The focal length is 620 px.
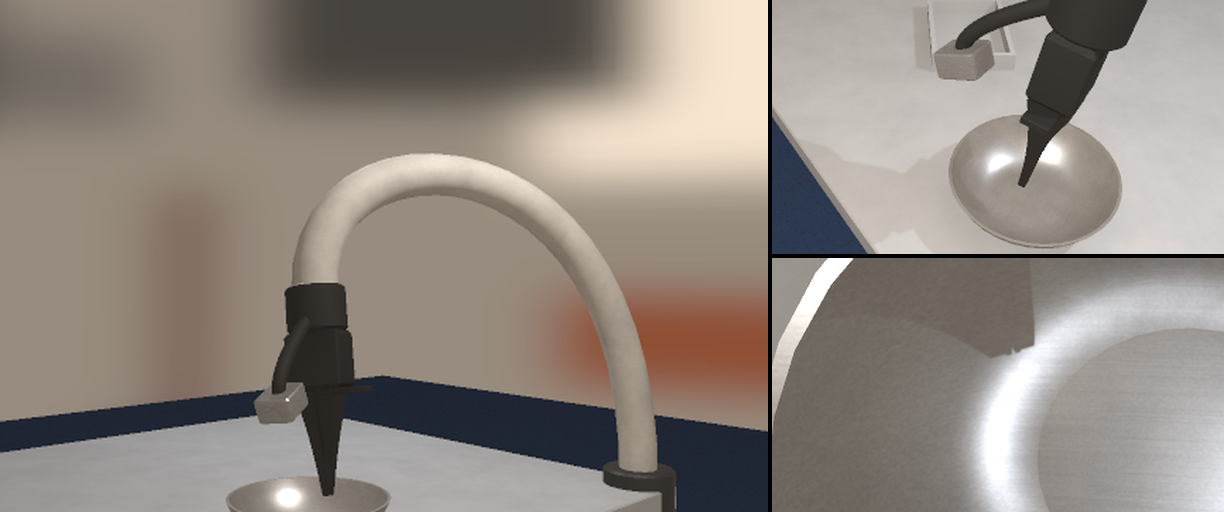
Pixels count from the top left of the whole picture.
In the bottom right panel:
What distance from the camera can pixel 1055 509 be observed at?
0.512 ft

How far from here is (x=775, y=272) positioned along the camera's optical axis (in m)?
0.154

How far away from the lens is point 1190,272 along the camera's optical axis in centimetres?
12.5

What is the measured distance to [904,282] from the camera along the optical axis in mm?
115

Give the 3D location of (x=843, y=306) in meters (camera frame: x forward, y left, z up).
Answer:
(0.110, 0.027, 0.014)

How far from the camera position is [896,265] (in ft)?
0.361

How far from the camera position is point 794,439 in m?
0.122

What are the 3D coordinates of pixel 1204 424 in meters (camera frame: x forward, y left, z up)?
(0.139, -0.048, -0.009)

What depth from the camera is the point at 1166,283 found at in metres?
0.129

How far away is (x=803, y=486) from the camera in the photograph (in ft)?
0.422
